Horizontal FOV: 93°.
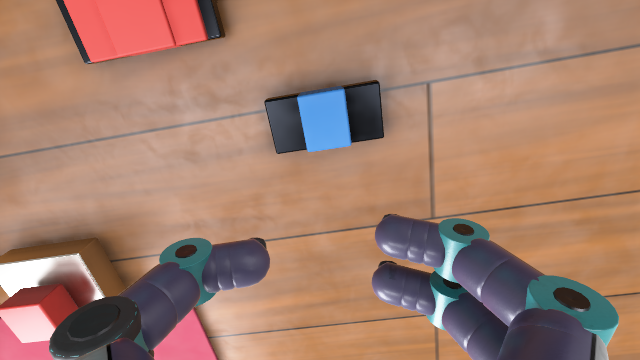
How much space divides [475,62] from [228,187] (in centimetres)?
25.6

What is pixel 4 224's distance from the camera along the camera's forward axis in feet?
1.118

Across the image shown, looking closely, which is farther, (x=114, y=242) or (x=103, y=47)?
(x=114, y=242)

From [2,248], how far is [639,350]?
796 mm

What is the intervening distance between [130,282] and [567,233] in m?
0.500

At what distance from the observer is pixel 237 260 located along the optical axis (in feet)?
0.309

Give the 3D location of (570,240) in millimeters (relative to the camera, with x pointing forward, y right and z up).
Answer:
(330, 270, -65)

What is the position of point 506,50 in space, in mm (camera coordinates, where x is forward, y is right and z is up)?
(255, 155, 108)

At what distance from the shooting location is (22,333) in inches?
12.52

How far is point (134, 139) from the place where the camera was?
0.296 meters

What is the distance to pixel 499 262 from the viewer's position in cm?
7.4

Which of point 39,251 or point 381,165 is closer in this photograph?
point 381,165

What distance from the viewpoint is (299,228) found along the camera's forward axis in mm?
333

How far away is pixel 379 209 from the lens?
32.1cm

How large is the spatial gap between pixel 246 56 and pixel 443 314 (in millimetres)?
246

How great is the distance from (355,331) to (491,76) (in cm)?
33.0

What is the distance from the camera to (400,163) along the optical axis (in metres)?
0.299

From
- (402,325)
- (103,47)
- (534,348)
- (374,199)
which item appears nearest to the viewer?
(534,348)

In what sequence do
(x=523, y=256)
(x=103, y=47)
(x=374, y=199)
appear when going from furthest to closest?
1. (x=523, y=256)
2. (x=374, y=199)
3. (x=103, y=47)

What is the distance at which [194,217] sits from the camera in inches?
13.01

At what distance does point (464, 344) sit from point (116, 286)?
40.0 cm

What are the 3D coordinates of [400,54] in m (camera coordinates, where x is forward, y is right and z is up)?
(0.258, 0.068, 0.106)

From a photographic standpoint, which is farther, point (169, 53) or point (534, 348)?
point (169, 53)
